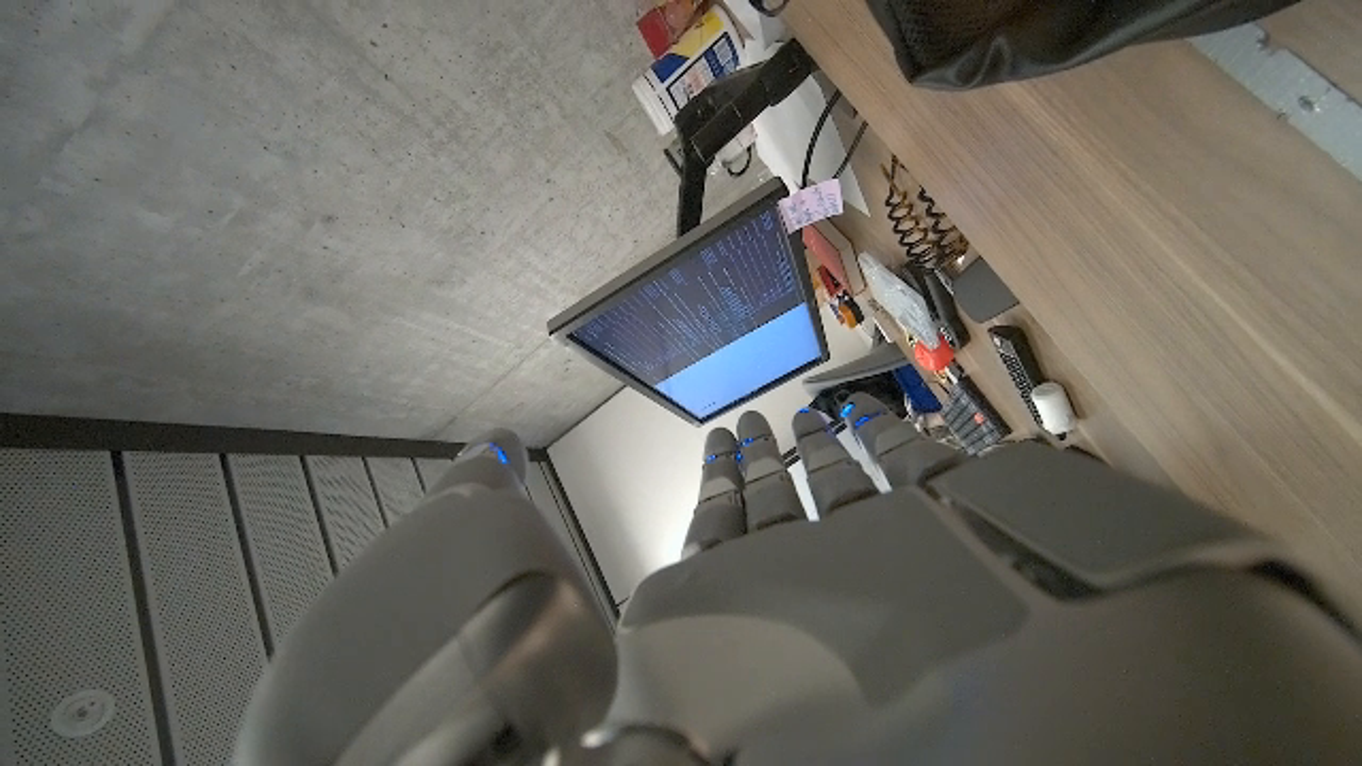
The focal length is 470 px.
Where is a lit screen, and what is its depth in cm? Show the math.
Location: (703, 326)
Edges: (624, 369), (797, 278)
Size in pixels = √((797 - 624)² + (369 - 278)²) = 195 px
Actual size ≈ 33.2 cm
Depth = focal length · actual size / size in pixels = 470 · 33.2 / 195 = 80.0 cm
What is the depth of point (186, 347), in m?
1.093
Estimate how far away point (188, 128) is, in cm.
78.3
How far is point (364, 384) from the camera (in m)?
1.503
